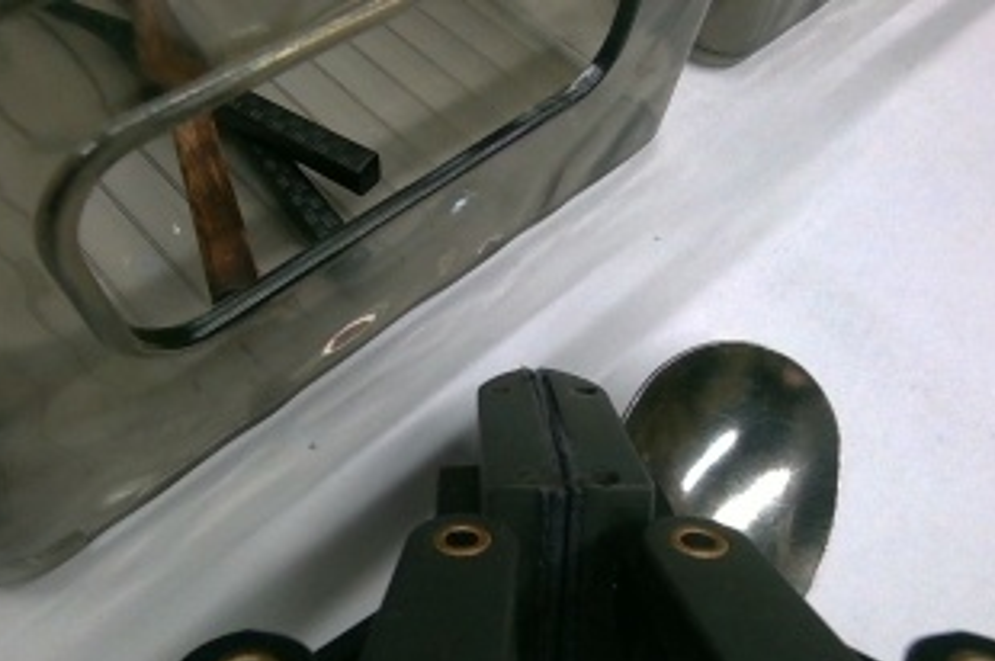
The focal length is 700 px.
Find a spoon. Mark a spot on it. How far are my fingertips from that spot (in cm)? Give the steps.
Where the fingertips would meet: at (534, 431), depth ≈ 11.4 cm
Spoon: at (736, 447), depth ≈ 8.8 cm
Forward = object depth - fingertip depth = 8.8 - 11.4 = -2.6 cm
Right of the fingertips ≈ 2.4 cm
Down from the fingertips ≈ 0.0 cm
Distance = √(forward² + right² + down²) = √((-2.6)² + 2.4² + 0.0²) = 3.5 cm
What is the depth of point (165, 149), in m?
0.137
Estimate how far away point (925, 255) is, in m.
0.144
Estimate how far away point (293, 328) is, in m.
0.098
